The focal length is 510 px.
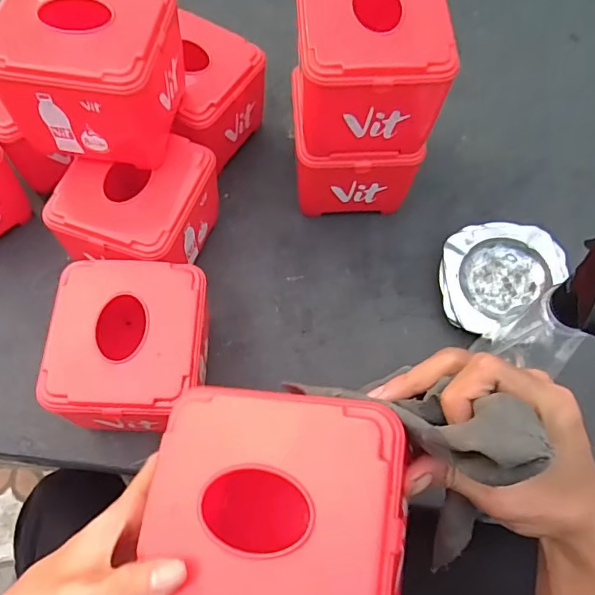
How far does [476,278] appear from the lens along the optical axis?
20.36 inches

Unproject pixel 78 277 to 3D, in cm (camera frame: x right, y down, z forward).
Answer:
(-17.4, -1.5, 40.4)

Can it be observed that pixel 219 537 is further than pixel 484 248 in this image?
No

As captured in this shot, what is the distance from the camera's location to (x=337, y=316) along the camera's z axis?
0.502 m

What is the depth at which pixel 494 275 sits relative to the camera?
0.520m

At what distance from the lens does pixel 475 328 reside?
1.577 ft

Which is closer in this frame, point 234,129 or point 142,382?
point 142,382

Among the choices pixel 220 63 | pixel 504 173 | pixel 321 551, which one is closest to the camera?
pixel 321 551

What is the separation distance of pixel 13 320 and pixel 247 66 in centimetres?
33.1

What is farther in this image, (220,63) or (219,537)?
(220,63)

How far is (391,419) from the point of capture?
0.240 metres

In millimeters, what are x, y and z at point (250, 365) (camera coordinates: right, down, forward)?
(-44, 64, 474)

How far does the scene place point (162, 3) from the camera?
16.24 inches

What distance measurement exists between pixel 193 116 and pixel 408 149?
20.0 centimetres

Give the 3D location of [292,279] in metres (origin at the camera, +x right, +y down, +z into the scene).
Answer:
(-0.006, -0.017, 0.521)

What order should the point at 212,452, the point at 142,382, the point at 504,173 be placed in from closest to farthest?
the point at 212,452 → the point at 142,382 → the point at 504,173

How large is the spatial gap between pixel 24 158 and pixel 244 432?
1.361 ft

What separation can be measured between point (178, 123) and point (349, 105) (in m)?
0.163

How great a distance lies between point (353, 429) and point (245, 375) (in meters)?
0.245

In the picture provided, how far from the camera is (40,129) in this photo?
1.393 feet

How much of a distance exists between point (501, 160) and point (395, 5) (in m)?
0.246

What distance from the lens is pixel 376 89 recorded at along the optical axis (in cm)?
41.0

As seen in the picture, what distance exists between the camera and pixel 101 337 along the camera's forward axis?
0.377m
